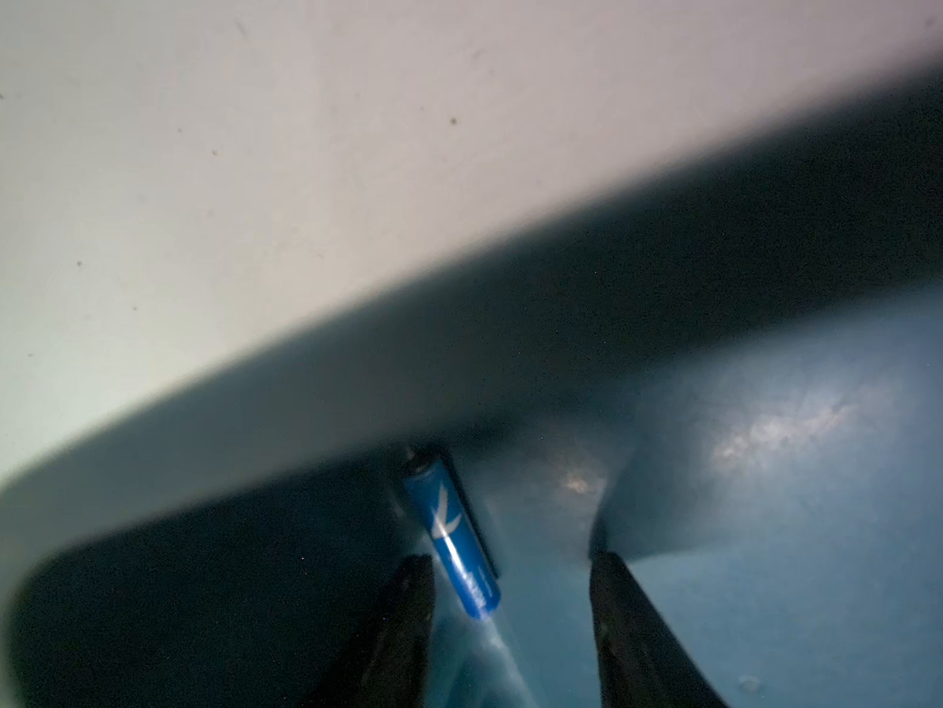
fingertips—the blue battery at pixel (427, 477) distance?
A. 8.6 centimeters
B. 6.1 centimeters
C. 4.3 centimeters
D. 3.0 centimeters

D

